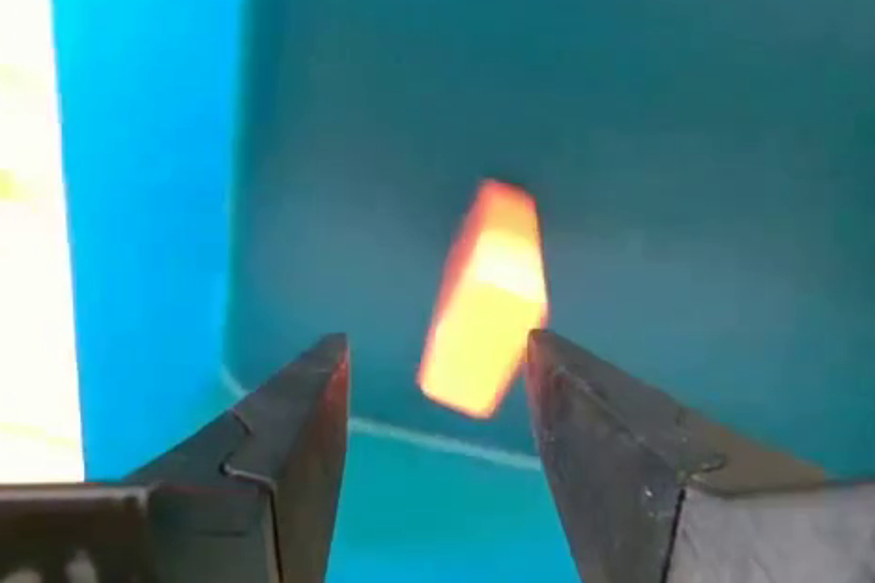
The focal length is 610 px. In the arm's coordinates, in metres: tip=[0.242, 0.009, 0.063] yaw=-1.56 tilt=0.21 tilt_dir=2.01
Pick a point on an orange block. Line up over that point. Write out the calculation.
Orange block: at (485, 298)
Where the gripper would land: (452, 327)
Error right in the picture ≈ 0.006 m
Error up in the picture ≈ 0.007 m
Picture right, in the arm's axes = (cos(yaw), sin(yaw)) = (cos(-1.56), sin(-1.56)) = (0.011, -1.000)
Picture up, in the arm's axes = (-sin(yaw), cos(yaw)) = (1.000, 0.011)
Move = error right · picture right + error up · picture up = 0.006 · (0.011, -1.000) + 0.007 · (1.000, 0.011) = (0.007, -0.006) m
New position = tip + move = (0.242, 0.009) + (0.007, -0.006) = (0.249, 0.003) m
Distance to move = √(0.007² + (-0.006)²) = 0.009 m
Lined up before moving (within 0.02 m)? 0.009 < 0.02, so yes
